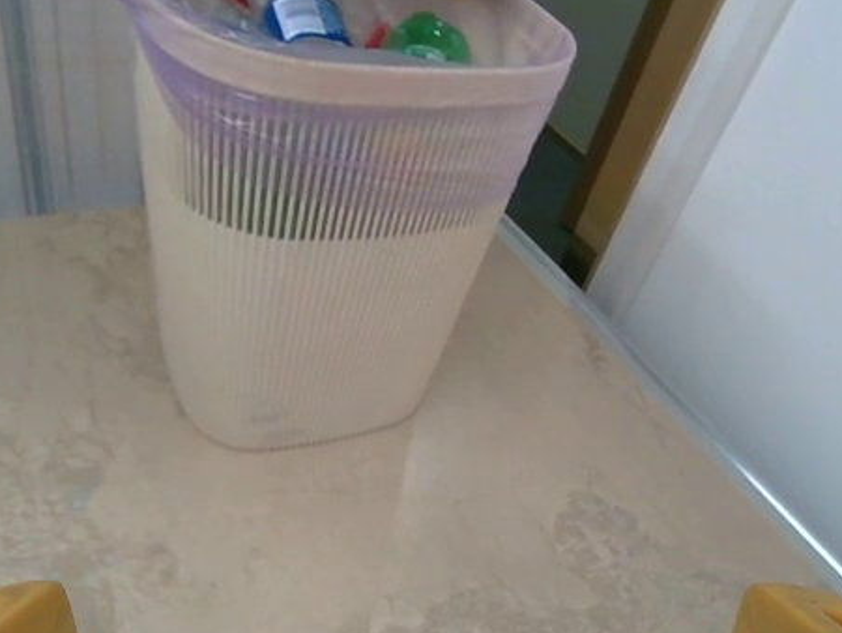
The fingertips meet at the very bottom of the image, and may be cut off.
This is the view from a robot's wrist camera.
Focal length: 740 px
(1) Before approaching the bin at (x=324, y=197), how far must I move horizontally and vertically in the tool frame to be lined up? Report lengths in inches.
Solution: left 1.7 inches, then down 1.2 inches
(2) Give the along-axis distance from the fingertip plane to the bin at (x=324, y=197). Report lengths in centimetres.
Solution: 32.1 centimetres
